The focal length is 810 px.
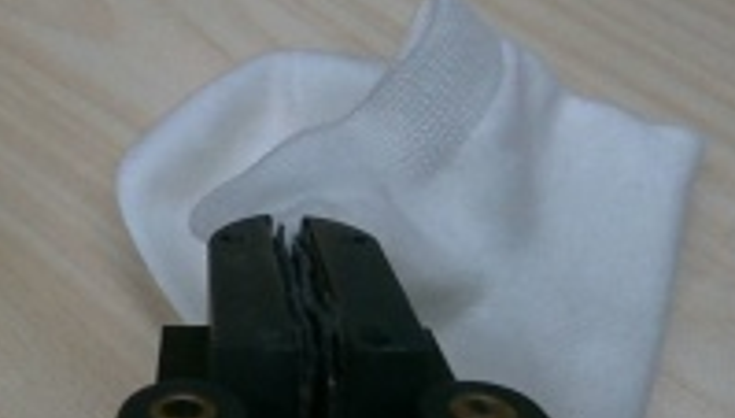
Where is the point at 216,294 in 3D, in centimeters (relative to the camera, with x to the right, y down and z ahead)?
(-1.7, 0.9, 8.6)

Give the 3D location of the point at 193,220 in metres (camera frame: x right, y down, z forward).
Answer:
(-0.033, 0.002, 0.150)

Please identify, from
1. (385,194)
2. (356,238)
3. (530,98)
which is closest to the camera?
(356,238)

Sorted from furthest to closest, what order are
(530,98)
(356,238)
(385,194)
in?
(530,98) → (385,194) → (356,238)

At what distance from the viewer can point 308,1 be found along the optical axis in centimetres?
18.2

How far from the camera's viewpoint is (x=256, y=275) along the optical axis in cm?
9.1

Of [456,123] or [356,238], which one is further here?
[456,123]

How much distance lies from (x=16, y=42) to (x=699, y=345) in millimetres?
153

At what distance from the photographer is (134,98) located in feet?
0.557

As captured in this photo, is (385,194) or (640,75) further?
(640,75)

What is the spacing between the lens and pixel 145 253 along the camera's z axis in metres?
0.152

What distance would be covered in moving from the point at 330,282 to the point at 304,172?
0.049 m

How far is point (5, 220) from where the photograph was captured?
156mm

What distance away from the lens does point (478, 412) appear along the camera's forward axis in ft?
0.244

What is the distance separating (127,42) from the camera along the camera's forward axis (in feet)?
0.576

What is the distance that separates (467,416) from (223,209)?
0.251ft

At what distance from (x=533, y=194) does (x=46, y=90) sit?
0.341 ft

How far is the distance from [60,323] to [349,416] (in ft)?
0.298

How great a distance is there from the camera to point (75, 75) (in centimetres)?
17.1

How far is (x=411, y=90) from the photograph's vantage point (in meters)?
0.149

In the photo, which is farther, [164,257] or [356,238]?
[164,257]

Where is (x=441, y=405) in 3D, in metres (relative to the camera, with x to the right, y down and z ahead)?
(0.006, 0.018, 0.075)
